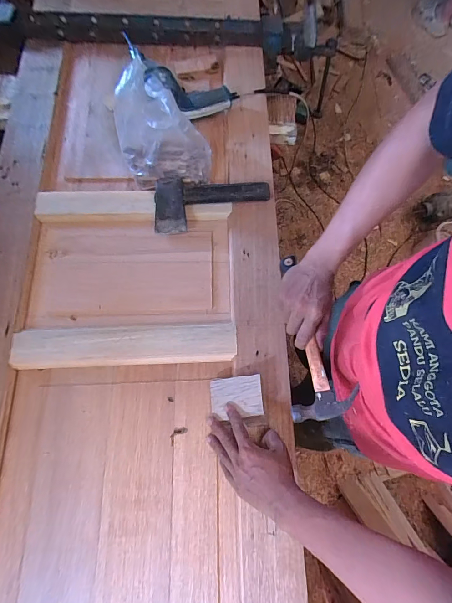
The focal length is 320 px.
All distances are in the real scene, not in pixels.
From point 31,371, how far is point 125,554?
35.7 centimetres

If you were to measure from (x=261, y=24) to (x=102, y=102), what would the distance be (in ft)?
1.476

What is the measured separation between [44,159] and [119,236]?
280 mm

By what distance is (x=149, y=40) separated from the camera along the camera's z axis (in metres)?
0.890

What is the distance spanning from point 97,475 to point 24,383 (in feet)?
0.720

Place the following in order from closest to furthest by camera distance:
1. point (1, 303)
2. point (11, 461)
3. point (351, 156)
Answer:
1. point (11, 461)
2. point (1, 303)
3. point (351, 156)

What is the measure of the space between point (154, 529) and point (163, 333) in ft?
1.069

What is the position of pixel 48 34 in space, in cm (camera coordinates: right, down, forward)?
(-47.9, -72.4, 92.5)

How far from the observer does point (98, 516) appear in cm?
53.1

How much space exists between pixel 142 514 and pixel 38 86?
99.0 centimetres

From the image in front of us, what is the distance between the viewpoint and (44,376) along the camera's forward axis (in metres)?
0.616

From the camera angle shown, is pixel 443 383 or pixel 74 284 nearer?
pixel 443 383

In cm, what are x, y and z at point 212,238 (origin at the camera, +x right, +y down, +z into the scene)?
(-2.6, -13.5, 70.0)

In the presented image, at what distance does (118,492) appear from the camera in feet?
1.776

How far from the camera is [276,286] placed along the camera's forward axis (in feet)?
2.088

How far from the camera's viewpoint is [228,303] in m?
0.644

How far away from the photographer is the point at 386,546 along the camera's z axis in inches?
12.89

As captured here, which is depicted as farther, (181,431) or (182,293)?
(182,293)

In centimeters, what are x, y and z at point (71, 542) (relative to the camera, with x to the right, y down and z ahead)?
(-24.6, 38.9, 52.5)

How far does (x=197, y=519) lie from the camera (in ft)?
1.731

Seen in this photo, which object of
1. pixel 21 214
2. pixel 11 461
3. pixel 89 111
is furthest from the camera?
pixel 89 111

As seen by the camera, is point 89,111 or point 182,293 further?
point 89,111

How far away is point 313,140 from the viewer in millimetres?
1948
